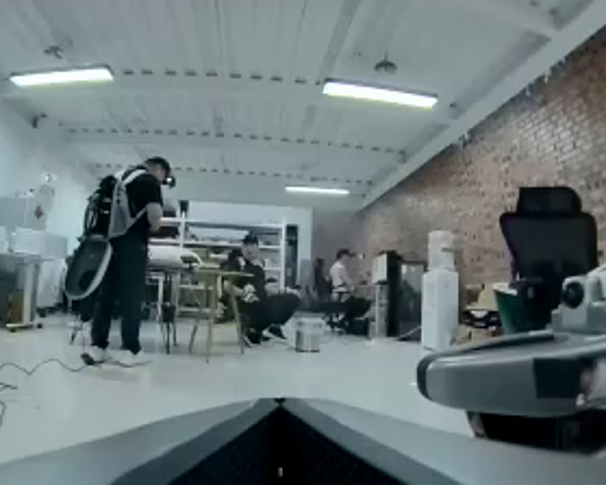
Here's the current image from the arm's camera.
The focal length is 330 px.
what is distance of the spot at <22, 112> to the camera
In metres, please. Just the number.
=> 3.464
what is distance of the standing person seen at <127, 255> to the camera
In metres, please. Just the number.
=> 2.103
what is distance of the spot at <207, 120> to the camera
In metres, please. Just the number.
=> 4.398
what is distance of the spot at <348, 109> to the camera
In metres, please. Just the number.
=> 4.084
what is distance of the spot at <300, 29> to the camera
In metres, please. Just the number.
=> 2.741
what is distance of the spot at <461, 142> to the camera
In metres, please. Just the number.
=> 3.667
